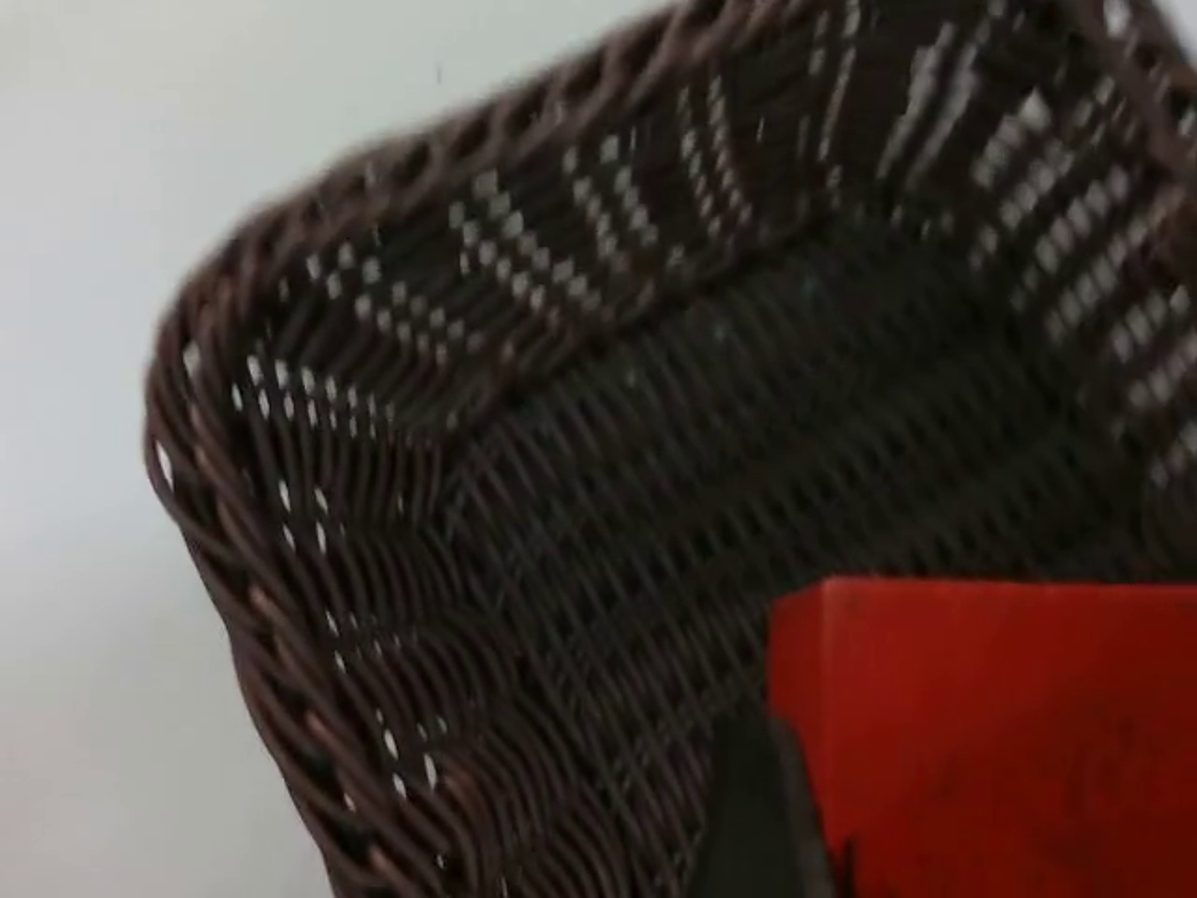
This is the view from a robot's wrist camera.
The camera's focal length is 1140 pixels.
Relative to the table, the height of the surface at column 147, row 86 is 0.0 centimetres.
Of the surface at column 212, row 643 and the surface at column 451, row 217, the surface at column 212, row 643 is lower.
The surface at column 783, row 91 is 4.8 centimetres above the table.
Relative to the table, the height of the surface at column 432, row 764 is 4.3 centimetres.
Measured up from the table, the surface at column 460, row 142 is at 6.1 centimetres.
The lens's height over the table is 24.5 centimetres.
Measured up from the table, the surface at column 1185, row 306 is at 4.0 centimetres.
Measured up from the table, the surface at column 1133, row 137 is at 5.0 centimetres.
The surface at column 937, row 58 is 4.2 centimetres above the table.
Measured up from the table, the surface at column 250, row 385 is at 5.5 centimetres.
